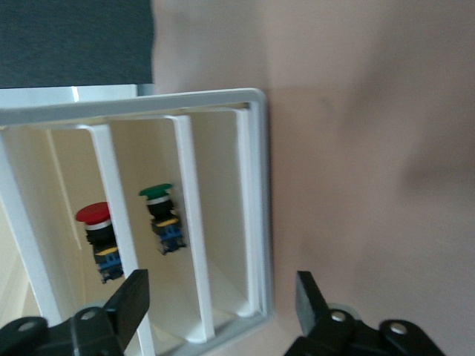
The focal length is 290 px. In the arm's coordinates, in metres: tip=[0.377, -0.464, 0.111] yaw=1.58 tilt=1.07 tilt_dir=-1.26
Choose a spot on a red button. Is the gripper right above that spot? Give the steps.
Red button: pixel (97, 238)
Where the gripper would land: (358, 233)
Offset right in the picture: about -0.179 m
Offset up in the picture: about -0.040 m
Picture right, in the arm's axes = (cos(yaw), sin(yaw)) = (cos(1.58), sin(1.58)) = (-0.009, 1.000)
Picture up, in the arm's axes = (-sin(yaw), cos(yaw)) = (-1.000, -0.009)
Move = offset right * picture right + offset up * picture up = -0.179 * (-0.009, 1.000) + (-0.040) * (-1.000, -0.009) = (0.042, -0.179) m
Target = tip + move = (0.377, -0.464) + (0.042, -0.179) = (0.419, -0.643) m
Length of the move = sqrt(0.042^2 + (-0.179)^2) = 0.184 m
Lined up (within 0.02 m)? 0.184 >= 0.02, so no
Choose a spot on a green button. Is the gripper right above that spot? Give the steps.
Green button: pixel (162, 217)
Where the gripper would land: (358, 233)
Offset right in the picture: about -0.189 m
Offset up in the picture: about -0.040 m (as if seen from straight overhead; perspective puts the point's pixel above the landing spot)
Picture right, in the arm's axes = (cos(yaw), sin(yaw)) = (cos(1.58), sin(1.58)) = (-0.009, 1.000)
Picture up, in the arm's axes = (-sin(yaw), cos(yaw)) = (-1.000, -0.009)
Move = offset right * picture right + offset up * picture up = -0.189 * (-0.009, 1.000) + (-0.040) * (-1.000, -0.009) = (0.042, -0.189) m
Target = tip + move = (0.377, -0.464) + (0.042, -0.189) = (0.419, -0.653) m
Length of the move = sqrt(0.042^2 + (-0.189)^2) = 0.194 m
Lined up (within 0.02 m)? 0.194 >= 0.02, so no
